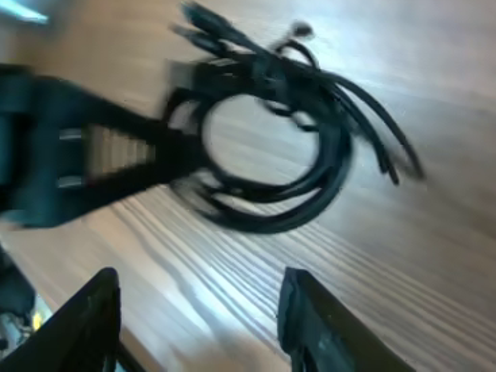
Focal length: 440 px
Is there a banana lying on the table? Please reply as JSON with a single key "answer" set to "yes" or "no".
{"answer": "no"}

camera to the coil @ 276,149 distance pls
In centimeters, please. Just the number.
40.4

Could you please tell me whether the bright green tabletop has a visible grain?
The tabletop is brown rather than bright green, and it does have a visible wood-like grain.

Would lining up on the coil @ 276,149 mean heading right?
yes

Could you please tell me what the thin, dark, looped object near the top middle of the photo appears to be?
It appears to be a coiled-up cable or cord.

